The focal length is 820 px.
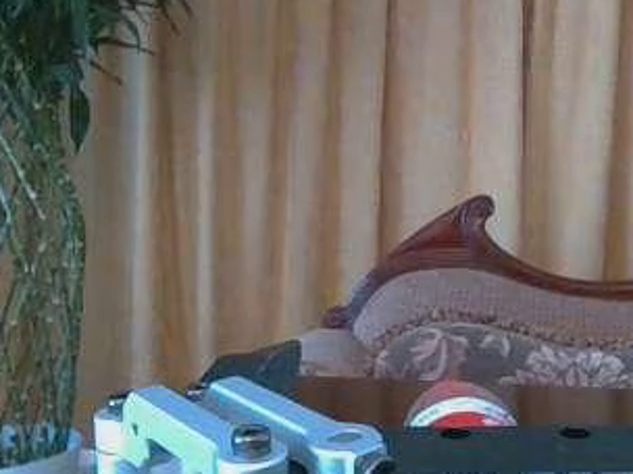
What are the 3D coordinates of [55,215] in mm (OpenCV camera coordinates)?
(-572, -54, 1956)

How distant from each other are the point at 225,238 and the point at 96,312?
0.46 metres

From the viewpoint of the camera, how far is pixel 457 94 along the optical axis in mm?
2312

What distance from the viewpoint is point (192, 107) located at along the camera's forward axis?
2.50 meters

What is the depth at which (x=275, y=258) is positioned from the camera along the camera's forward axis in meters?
2.50

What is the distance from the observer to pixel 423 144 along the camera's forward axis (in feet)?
7.72

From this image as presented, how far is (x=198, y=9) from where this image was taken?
244.7cm

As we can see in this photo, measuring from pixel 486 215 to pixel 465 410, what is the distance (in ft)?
4.76

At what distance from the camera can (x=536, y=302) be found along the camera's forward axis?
171.3 centimetres

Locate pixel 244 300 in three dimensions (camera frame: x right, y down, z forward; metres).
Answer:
(-0.200, 0.184, 2.520)

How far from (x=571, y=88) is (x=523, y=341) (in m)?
0.97

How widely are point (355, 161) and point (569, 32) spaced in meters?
0.72

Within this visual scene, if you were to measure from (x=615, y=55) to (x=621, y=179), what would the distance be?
13.99 inches

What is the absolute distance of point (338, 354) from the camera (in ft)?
5.54

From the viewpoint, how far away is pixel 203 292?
2486mm

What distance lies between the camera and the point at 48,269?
1.95 meters

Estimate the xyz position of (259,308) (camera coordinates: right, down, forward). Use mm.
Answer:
(-158, 209, 2518)
